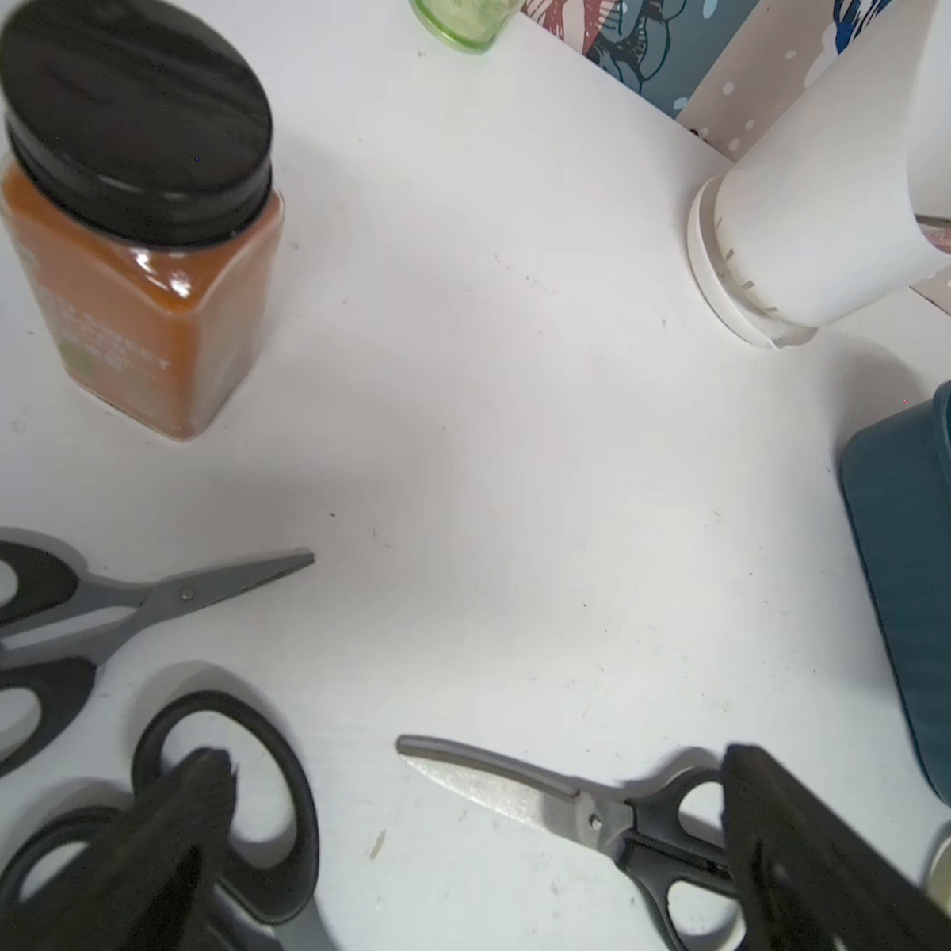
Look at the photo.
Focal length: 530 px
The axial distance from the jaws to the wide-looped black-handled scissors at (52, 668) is 44 millimeters.
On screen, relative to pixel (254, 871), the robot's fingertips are higher.
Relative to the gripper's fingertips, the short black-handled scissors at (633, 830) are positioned 60 millimeters right, 125 millimeters down and 64 millimeters forward.
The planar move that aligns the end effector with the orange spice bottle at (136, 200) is 59 millimeters left and 85 millimeters up.
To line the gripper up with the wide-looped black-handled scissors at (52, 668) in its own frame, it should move 116 millimeters left and 24 millimeters down.
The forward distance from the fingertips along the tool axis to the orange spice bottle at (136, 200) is 39 millimeters.
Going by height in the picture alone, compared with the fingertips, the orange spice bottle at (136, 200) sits higher.
